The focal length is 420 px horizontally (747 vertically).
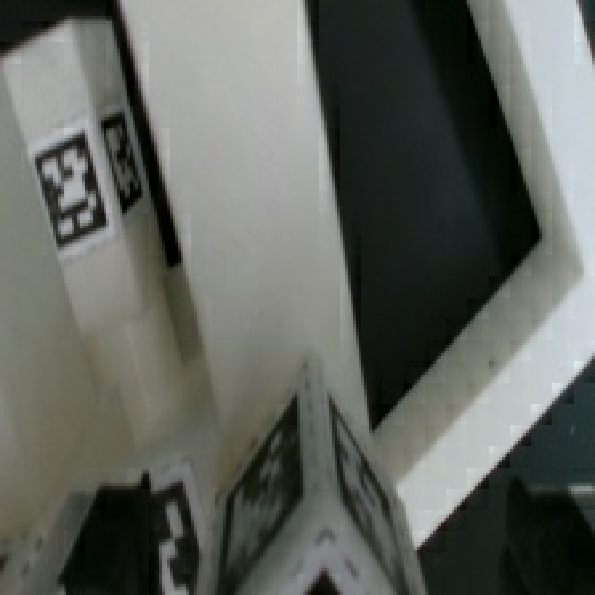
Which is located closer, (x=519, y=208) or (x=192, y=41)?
(x=192, y=41)

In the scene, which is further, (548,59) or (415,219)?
(415,219)

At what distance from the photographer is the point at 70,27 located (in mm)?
134

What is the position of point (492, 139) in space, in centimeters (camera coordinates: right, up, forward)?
(8.1, 3.6, 17.8)

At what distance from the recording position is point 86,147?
0.466ft

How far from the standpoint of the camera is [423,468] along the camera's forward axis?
17.0cm

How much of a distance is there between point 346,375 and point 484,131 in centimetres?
12.4

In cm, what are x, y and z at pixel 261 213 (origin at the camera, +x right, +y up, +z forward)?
(-0.8, 0.8, 7.8)

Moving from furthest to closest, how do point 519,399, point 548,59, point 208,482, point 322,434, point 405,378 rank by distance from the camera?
point 405,378
point 519,399
point 548,59
point 208,482
point 322,434

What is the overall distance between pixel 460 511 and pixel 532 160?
0.337 feet

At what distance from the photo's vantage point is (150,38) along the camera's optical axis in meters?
0.073

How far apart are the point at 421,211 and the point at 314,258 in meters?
0.115

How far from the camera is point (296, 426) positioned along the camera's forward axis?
7.4cm

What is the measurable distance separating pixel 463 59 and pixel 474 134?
0.018 meters

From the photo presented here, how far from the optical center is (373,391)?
197 mm

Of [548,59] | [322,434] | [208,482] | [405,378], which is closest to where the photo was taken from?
[322,434]

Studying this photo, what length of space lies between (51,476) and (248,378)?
48 millimetres

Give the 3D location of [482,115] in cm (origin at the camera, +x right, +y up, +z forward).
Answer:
(7.5, 4.2, 17.6)

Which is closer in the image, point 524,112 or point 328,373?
point 328,373

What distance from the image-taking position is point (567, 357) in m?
0.164

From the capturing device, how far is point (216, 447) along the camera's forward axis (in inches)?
3.43

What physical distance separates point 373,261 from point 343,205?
2.0 cm

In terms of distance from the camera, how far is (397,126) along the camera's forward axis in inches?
6.91
